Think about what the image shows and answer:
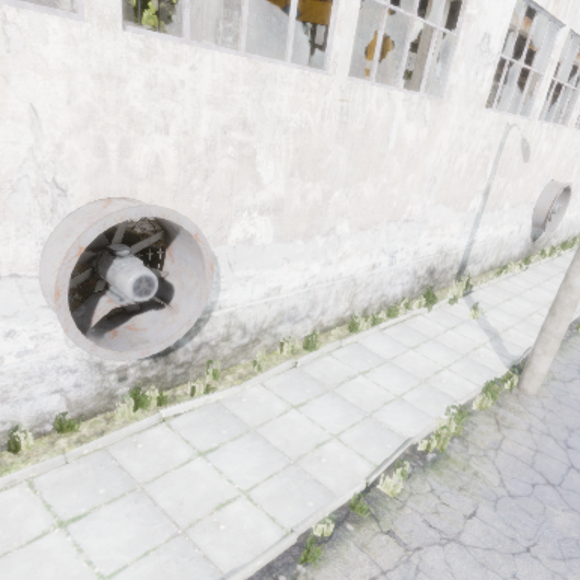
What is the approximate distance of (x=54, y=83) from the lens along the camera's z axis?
605 centimetres

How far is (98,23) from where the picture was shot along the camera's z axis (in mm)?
6133

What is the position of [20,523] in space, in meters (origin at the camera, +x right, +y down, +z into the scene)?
(-3.23, 2.88, 6.11)

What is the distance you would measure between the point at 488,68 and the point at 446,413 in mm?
8838

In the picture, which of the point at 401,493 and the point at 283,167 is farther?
the point at 283,167

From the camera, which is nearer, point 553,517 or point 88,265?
point 553,517

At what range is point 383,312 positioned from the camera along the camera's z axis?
12470mm

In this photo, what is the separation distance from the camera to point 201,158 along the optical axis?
763 centimetres

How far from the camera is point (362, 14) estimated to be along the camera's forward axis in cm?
1665

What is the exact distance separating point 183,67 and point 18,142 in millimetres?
2243

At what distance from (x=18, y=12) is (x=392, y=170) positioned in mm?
7364

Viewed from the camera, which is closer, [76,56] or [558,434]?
[76,56]

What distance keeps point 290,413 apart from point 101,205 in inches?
176

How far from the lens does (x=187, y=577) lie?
5.56 meters

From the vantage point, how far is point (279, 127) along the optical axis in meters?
8.40

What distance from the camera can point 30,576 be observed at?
5.47 m

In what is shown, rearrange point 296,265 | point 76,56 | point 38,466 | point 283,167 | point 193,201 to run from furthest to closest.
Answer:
point 296,265
point 283,167
point 193,201
point 38,466
point 76,56

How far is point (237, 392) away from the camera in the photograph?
8890 mm

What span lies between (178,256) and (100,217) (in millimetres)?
1691

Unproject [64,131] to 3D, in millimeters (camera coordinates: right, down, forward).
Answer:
(-2536, -1764, 6283)

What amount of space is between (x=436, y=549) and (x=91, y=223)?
20.3 ft

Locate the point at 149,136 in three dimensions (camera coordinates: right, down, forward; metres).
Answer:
(-1.77, -1.96, 6.99)

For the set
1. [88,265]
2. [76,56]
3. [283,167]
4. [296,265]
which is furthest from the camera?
[88,265]
